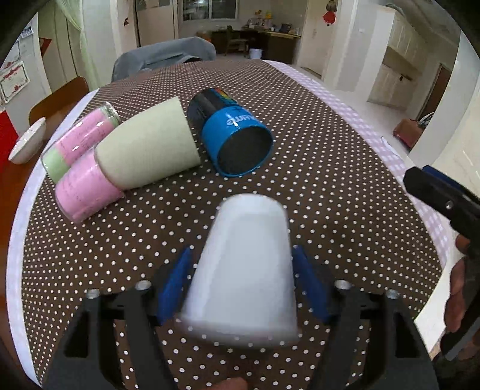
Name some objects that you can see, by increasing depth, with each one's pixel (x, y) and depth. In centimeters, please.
- blue and black canister: [236, 143], 14.7 cm
- gray cloth: [154, 56], 55.7 cm
- white bucket: [254, 54], 274.2 cm

